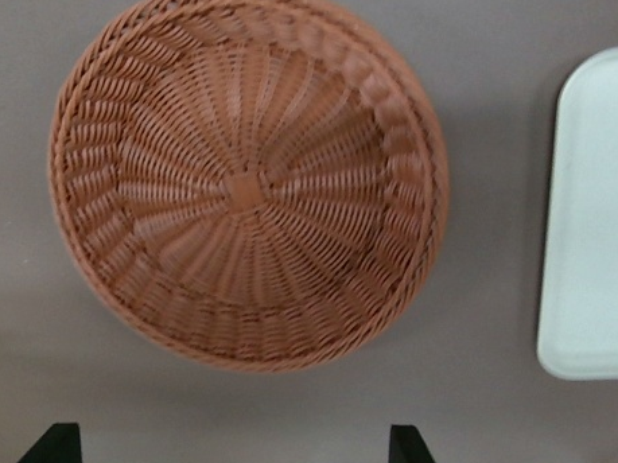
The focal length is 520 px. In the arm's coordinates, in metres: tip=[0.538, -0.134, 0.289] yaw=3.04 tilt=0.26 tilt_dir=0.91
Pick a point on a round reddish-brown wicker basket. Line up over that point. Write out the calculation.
Round reddish-brown wicker basket: pixel (249, 168)
Spot straight below the gripper: (309, 199)
Gap right in the image ≈ -0.047 m
Gap up in the image ≈ 0.024 m
Image right, in the arm's axes = (cos(yaw), sin(yaw)) = (cos(3.04), sin(3.04)) = (-0.995, 0.101)
Image up, in the arm's axes = (-sin(yaw), cos(yaw)) = (-0.101, -0.995)
Move = gap right * image right + gap up * image up = -0.047 * (-0.995, 0.101) + 0.024 * (-0.101, -0.995) = (0.044, -0.029) m
New position = tip + move = (0.538, -0.134) + (0.044, -0.029) = (0.582, -0.163) m
Length of the move = sqrt(0.044^2 + (-0.029)^2) = 0.053 m
Lined up before moving (within 0.02 m)? 0.053 >= 0.02, so no
